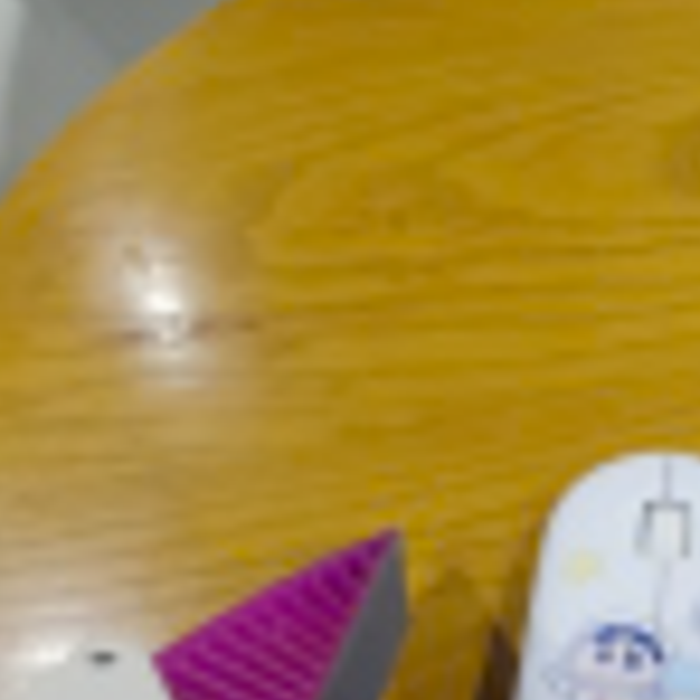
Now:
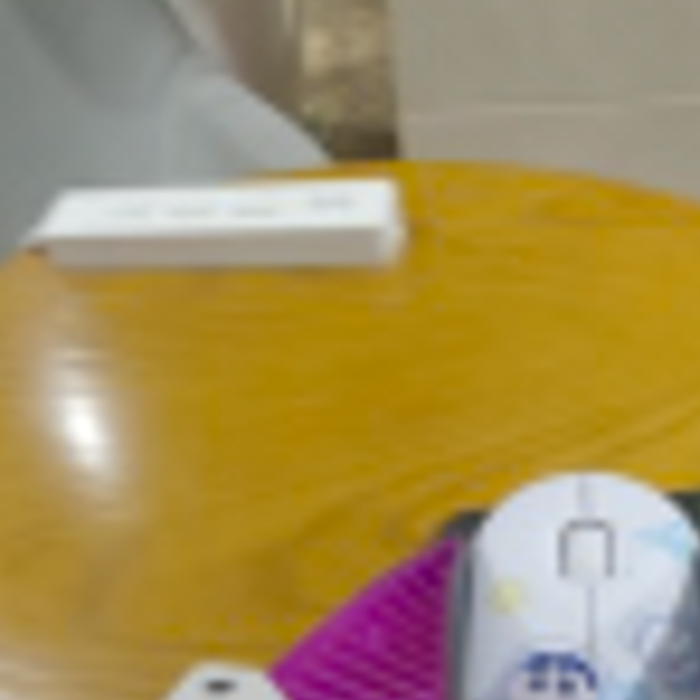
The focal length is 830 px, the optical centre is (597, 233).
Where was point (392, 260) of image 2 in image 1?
out of view
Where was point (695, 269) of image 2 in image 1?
out of view
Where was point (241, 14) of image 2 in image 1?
out of view
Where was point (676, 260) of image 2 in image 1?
out of view
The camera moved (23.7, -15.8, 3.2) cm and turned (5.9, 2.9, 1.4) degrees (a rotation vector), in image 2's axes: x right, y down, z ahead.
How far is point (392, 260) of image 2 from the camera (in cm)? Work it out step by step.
In image 1: out of view, so can't triangulate
Depth ≈ 47.3 cm
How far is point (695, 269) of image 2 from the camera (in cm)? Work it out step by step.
In image 1: out of view, so can't triangulate
Depth ≈ 47.6 cm
